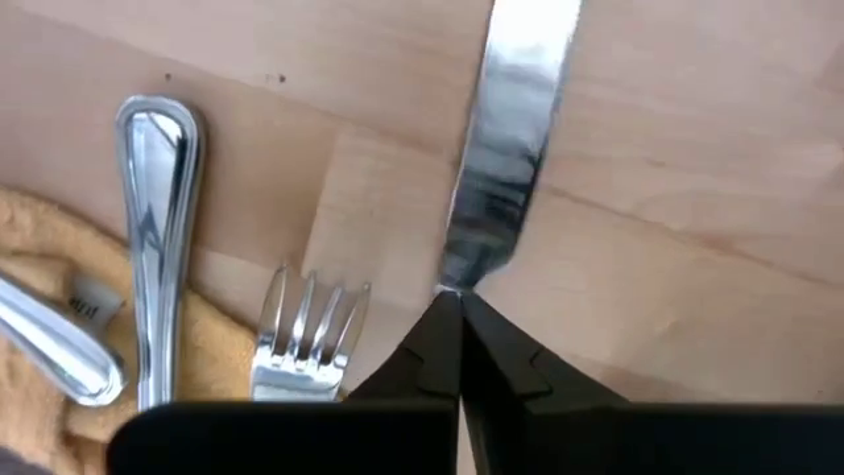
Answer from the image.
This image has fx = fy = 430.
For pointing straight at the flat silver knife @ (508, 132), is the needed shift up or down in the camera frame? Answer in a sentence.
Move up in the image.

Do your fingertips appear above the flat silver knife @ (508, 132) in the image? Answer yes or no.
No.

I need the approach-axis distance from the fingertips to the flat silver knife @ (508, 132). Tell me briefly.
About 1.8cm along the axis.

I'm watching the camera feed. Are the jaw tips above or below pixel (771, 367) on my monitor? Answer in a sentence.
The jaw tips appear above pixel (771, 367) in the shot.

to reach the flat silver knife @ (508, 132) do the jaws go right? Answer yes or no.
yes

